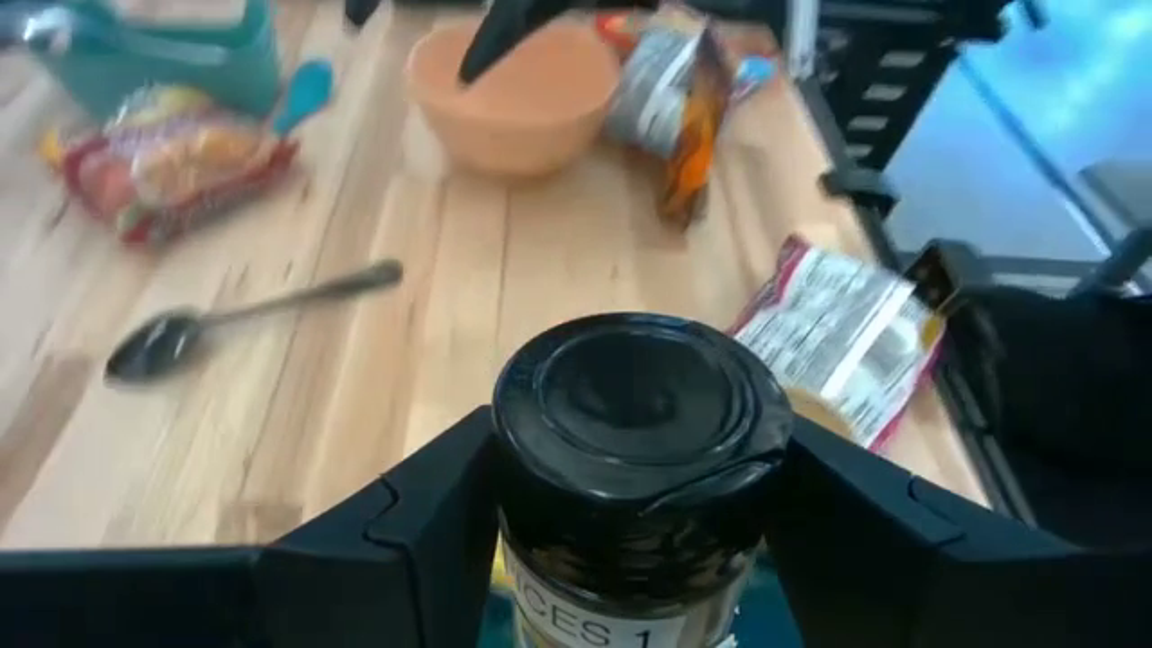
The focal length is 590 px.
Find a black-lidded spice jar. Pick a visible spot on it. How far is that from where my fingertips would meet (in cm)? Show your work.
Where the fingertips would meet: pixel (633, 431), depth ≈ 11.0 cm
Black-lidded spice jar: pixel (641, 411), depth ≈ 8.4 cm
Forward = object depth − fingertip depth = 8.4 − 11.0 = -2.6 cm
Right of the fingertips ≈ -0.1 cm
Down from the fingertips ≈ -0.7 cm
Distance = √(forward² + right² + down²) = √((-2.6)² + (-0.1)² + (-0.7)²) = 2.7 cm
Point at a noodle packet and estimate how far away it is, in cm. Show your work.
Pixel: (837, 326)
Edge pixels: (763, 286), (917, 383)
Span in pixels = √((917 − 763)² + (383 − 286)²) = 182 px
Real span ≈ 10.1 cm
Depth = focal length × real span ÷ span in pixels = 590 × 10.1 ÷ 182 = 32.7 cm
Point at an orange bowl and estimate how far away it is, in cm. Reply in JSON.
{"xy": [517, 123], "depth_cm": 37.3}
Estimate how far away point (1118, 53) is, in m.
2.655
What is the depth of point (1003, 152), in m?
2.075
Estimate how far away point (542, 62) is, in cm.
46.1
